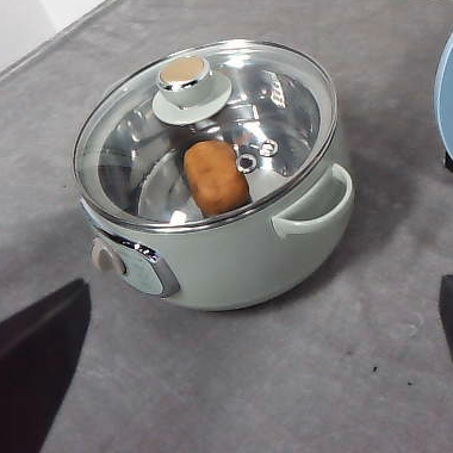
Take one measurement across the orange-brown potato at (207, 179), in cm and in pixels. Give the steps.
Physical span ≈ 4.8 cm
Edge pixels: (189, 187), (237, 167)
Span in the image = sqrt((237 - 189)^2 + (187 - 167)^2) = 52 px
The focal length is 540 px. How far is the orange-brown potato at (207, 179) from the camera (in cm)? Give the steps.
Depth = focal length * physical span / span in the image = 540 * 4.8 / 52 = 49.8 cm
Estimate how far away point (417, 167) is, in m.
0.570
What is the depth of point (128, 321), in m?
0.513
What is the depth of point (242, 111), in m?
0.568
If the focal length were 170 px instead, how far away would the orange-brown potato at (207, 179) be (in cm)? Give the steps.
Depth = focal length * physical span / span in the image = 170 * 4.8 / 52 = 15.7 cm
